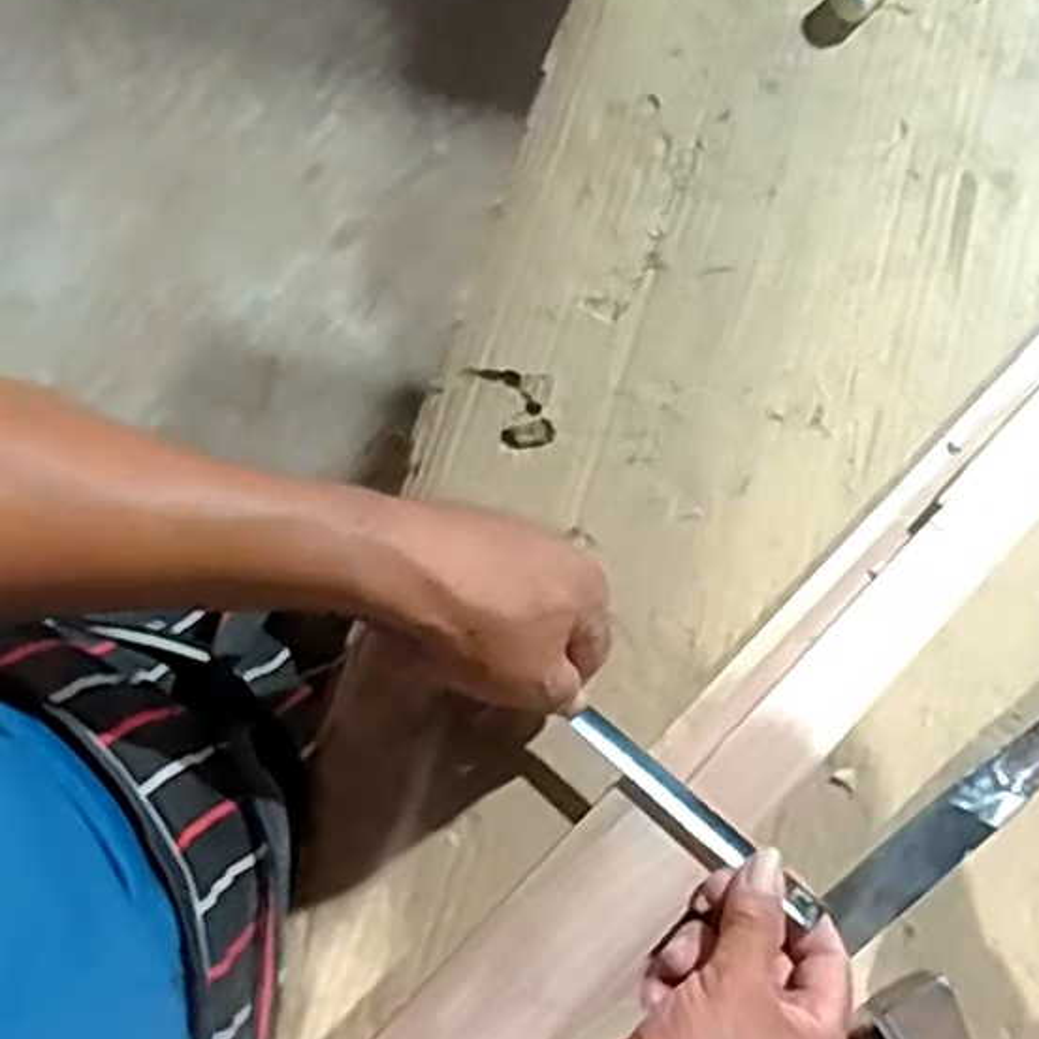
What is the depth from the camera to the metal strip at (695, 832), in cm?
49.3
